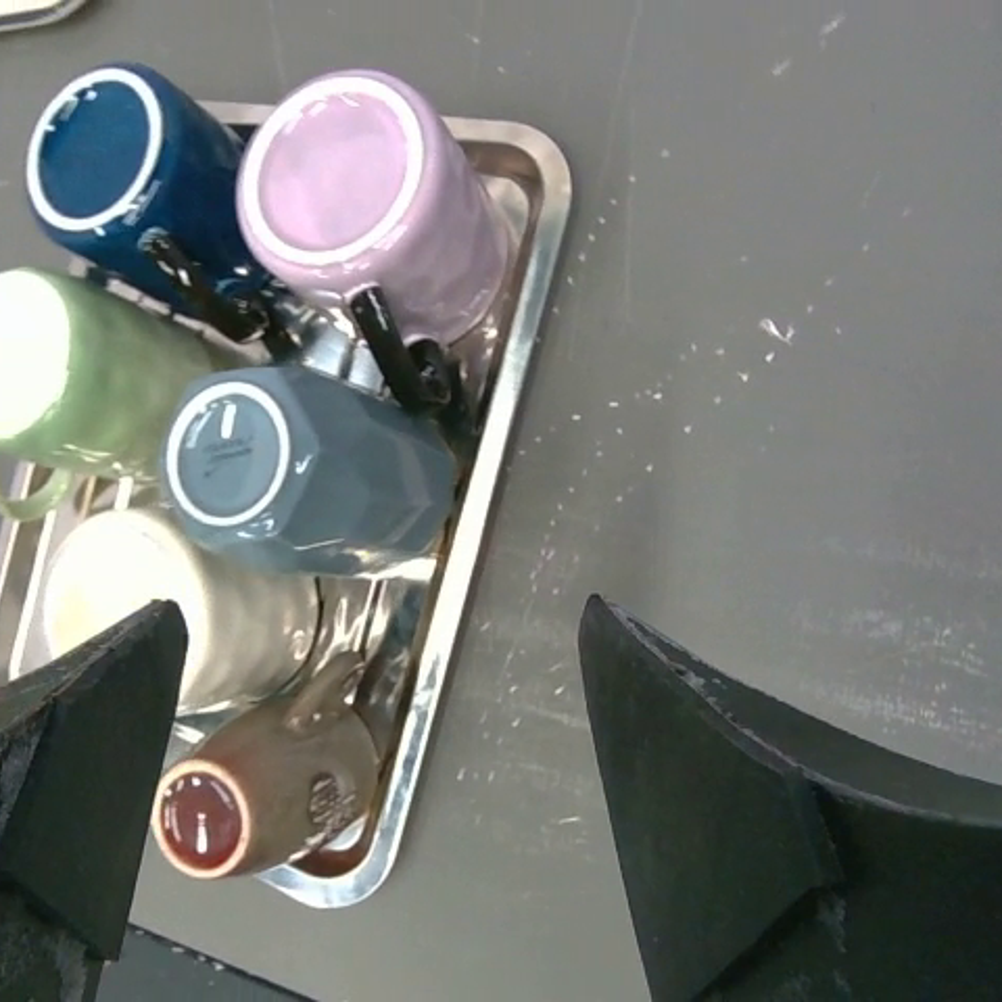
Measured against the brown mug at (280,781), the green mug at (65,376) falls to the left in the image.
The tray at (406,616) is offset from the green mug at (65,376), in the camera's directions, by 0.137m right, 0.100m down and 0.031m forward.
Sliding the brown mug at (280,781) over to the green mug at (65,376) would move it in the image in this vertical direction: up.
